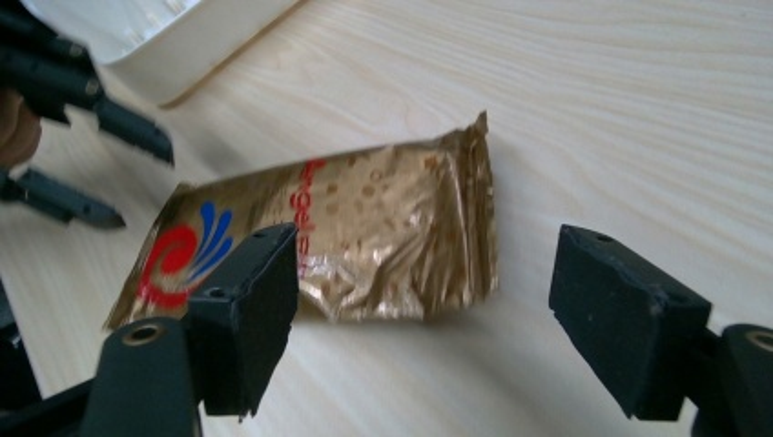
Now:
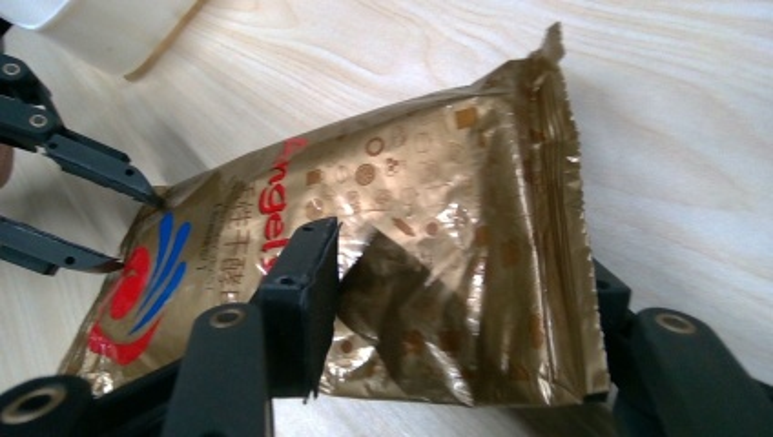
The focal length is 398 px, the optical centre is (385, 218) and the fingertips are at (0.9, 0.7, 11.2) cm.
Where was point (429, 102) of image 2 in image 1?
[409, 150]
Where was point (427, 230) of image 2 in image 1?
[404, 227]
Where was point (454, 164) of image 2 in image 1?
[421, 189]
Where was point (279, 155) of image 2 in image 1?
[303, 172]
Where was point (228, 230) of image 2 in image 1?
[267, 219]
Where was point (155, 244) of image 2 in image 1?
[200, 225]
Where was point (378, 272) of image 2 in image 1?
[372, 248]
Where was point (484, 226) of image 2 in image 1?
[436, 224]
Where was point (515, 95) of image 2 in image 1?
[458, 151]
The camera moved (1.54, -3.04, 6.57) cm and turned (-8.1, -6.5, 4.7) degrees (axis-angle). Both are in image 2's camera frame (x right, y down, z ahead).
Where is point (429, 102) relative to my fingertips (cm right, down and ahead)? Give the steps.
Match in image 1: (409, 150)
Lens distortion: small
With the camera's turn undone = (409, 150) rotated by (8.1, 6.5, -4.7) degrees = (448, 85)
Parallax in x = 448 - 429 = 19 px
Pixels from centre = 448 - 385 = 63 px
Depth = (focal length · move right - pixels from centre · move ahead) / parallax = (398 · 1.54 - 63 · 6.57) / 19 = (612.92 - 413.91) / 19 = 199.01 / 19 = 10.5 cm
Right of the camera = (x - centre x) · depth / focal length = (429 - 385) · 10.5 / 398 = 1.2 cm
Down from the camera = (y - centre y) · depth / focal length = (102 - 218) · 10.5 / 398 = -3.1 cm
Offset = (right, down, depth) - fingertips = (1.2, -3.1, 10.5) - (0.9, 0.7, 11.2) = (0.3, -3.8, -0.7) cm
Would the fingertips close on that exact spot? no
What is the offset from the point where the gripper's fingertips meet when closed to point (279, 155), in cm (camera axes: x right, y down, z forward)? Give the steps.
Match in image 1: (303, 172)
Lens distortion: small
With the camera's turn undone = (303, 172) rotated by (8.1, 6.5, -4.7) degrees = (342, 120)
Parallax in x = 342 - 279 = 63 px
Pixels from centre = 342 - 385 = -43 px
Depth = (focal length · move right - pixels from centre · move ahead) / parallax = (398 · 1.54 - (-43) · 6.57) / 63 = (612.92 - (-282.51)) / 63 = 895.43 / 63 = 14.2 cm
Right of the camera = (x - centre x) · depth / focal length = (279 - 385) · 14.2 / 398 = -3.8 cm
Down from the camera = (y - centre y) · depth / focal length = (155 - 218) · 14.2 / 398 = -2.2 cm
Offset = (right, down, depth) - fingertips = (-3.8, -2.2, 14.2) - (0.9, 0.7, 11.2) = (-4.7, -2.9, 3.0) cm
Would the fingertips close on that exact spot? no
